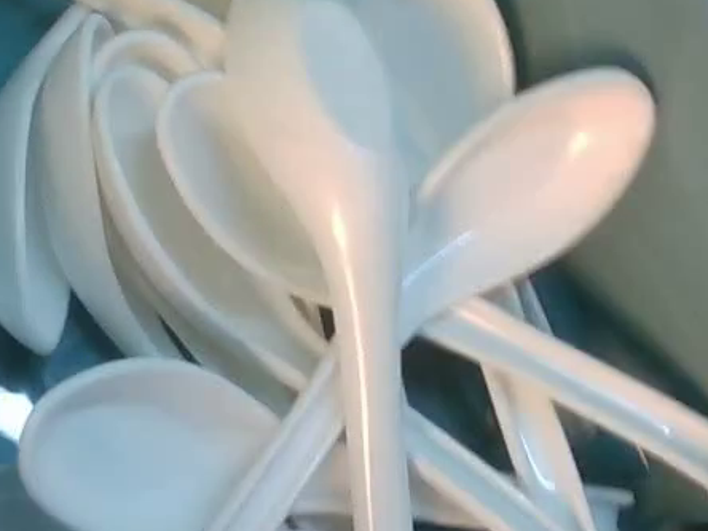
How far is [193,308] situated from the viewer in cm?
31.2

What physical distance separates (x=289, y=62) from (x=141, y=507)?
9.8cm

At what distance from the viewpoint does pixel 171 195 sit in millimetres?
311

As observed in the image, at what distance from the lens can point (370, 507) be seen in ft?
1.01

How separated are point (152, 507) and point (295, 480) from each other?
0.03m

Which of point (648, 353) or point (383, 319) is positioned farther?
point (648, 353)

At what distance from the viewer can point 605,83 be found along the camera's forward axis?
1.025 ft

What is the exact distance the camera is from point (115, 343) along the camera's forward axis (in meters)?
0.32

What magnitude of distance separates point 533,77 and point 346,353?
9.0 centimetres

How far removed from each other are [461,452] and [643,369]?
0.182ft

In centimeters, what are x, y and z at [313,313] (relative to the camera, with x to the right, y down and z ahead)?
(-0.9, 1.1, 31.5)

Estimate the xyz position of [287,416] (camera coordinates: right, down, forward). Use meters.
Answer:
(-0.014, 0.033, 0.308)

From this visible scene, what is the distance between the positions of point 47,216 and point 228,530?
79mm

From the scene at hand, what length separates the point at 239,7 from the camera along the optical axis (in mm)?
317

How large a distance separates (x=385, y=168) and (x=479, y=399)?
0.07m

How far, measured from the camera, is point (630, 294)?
34.7 centimetres

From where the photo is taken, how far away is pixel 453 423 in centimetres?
33.4

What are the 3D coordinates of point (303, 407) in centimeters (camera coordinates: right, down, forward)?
(-1.1, 3.0, 30.5)

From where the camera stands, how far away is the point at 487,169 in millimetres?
316
